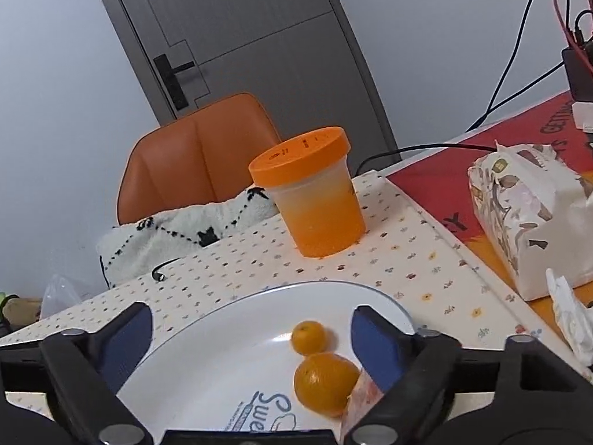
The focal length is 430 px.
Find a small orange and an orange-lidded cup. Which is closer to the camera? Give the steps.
Small orange: at (307, 337), depth ≈ 27.4 cm
Orange-lidded cup: at (312, 195), depth ≈ 39.9 cm
Depths: 27.4 < 39.9
Closer to the camera: small orange
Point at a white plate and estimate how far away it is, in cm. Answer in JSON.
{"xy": [237, 335], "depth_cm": 31.4}
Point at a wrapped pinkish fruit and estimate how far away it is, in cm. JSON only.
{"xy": [359, 397], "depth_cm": 18.3}
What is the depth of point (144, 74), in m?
1.642
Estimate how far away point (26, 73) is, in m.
1.589
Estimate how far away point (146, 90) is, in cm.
166.2
